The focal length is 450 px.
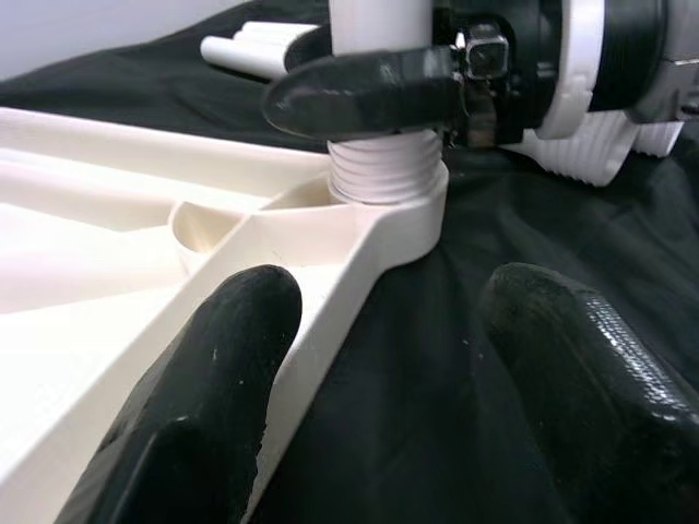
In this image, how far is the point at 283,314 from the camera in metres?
0.09

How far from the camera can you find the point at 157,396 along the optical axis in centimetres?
5.9

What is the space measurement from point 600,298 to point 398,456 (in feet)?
0.23

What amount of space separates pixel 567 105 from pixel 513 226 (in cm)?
6.2

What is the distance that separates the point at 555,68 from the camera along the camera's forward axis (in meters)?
0.14

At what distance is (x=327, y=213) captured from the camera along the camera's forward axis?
0.16 m

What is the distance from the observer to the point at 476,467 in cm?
11.3

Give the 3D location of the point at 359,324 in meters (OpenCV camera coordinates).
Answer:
(0.002, 0.023, 0.156)

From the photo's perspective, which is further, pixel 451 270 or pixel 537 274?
pixel 451 270

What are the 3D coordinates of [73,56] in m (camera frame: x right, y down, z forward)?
(-0.275, -0.200, 0.431)

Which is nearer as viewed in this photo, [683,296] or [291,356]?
[291,356]

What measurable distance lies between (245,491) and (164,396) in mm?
22

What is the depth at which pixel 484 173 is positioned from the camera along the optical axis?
227mm

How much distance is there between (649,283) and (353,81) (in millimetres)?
129

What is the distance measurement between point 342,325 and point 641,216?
145 millimetres

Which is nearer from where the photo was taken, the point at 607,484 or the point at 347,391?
the point at 607,484

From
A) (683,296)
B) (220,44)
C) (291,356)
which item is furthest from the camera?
(220,44)

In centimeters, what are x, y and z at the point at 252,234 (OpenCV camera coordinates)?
(-3.7, -1.0, 16.3)

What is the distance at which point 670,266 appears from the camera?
169mm

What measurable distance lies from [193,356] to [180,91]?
331 millimetres

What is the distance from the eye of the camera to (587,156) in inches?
8.12

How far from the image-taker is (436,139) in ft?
0.53

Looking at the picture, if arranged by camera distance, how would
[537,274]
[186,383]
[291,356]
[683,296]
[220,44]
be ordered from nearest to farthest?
[186,383] → [537,274] → [291,356] → [683,296] → [220,44]
